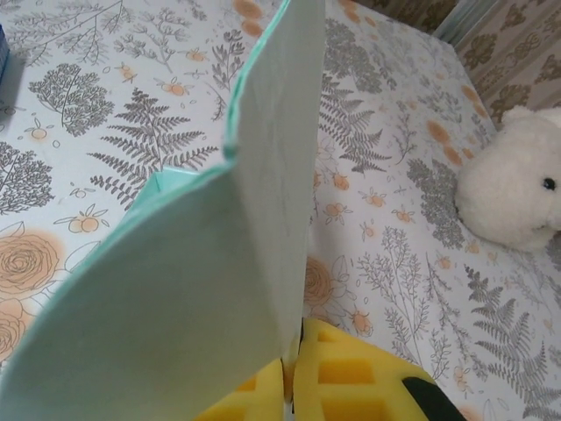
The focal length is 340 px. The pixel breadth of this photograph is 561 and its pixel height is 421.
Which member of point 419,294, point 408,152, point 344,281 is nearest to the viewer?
point 344,281

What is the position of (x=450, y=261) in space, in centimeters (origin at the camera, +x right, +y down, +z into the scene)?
(17.6, 5.4, 35.7)

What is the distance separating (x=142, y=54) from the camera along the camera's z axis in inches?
12.76

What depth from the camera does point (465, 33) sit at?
27.18 inches

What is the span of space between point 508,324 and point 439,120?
0.959 ft

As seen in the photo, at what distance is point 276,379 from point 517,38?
750 millimetres

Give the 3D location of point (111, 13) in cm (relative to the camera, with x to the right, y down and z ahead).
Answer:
(-16.9, -19.4, 33.4)

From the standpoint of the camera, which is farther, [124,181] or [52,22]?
[52,22]

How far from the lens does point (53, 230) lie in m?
0.217

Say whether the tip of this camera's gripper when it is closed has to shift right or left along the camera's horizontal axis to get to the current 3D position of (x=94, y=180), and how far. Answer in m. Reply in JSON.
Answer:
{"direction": "left", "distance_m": 0.137}

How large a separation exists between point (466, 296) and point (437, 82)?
1.240 ft

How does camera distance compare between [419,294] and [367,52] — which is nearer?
[419,294]

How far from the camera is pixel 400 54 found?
0.556 meters

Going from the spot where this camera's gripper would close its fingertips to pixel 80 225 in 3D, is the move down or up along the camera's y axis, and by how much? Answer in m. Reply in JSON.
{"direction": "up", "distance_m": 0.025}

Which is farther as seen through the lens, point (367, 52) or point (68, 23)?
point (367, 52)

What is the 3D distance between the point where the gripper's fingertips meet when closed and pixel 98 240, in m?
0.181

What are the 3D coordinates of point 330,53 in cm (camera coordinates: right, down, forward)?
(6.4, -21.5, 46.7)

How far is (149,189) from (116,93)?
103 mm

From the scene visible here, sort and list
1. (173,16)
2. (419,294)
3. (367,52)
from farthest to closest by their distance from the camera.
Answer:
(367,52) > (173,16) > (419,294)

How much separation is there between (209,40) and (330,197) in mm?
219

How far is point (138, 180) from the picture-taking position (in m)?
0.258

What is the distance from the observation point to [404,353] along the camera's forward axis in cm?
27.9

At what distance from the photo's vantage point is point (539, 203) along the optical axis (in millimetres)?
332

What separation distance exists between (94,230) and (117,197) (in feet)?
0.096

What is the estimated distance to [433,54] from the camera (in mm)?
613

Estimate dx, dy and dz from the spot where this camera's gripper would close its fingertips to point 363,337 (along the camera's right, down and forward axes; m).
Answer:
(0.063, 0.065, 0.178)

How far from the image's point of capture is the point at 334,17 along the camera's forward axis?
20.70 inches
